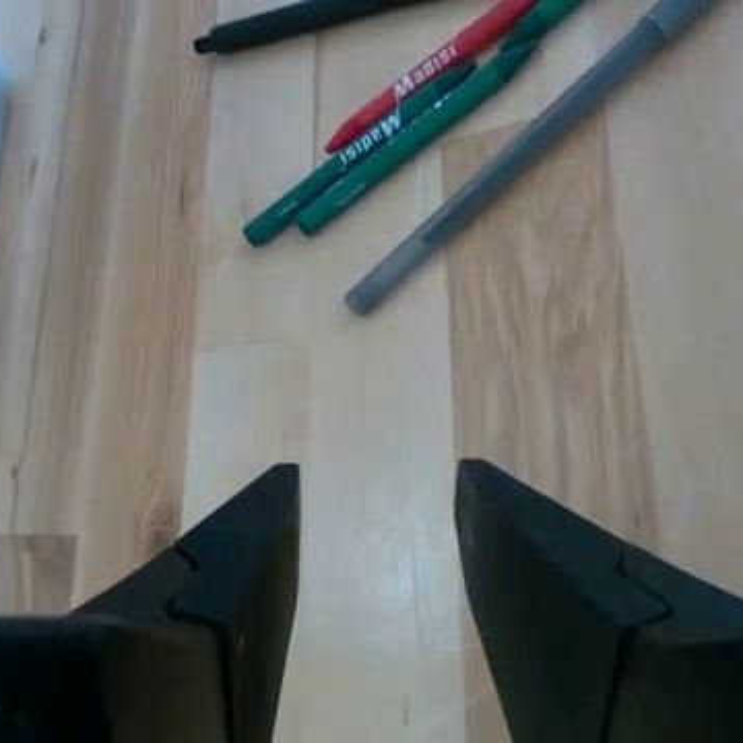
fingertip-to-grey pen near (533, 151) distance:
12 centimetres
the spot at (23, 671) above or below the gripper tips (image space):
below
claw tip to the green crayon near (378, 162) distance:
13 centimetres
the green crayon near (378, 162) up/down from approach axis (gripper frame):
up 5 centimetres
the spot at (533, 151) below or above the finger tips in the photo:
above
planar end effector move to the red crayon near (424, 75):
right 2 centimetres, up 7 centimetres
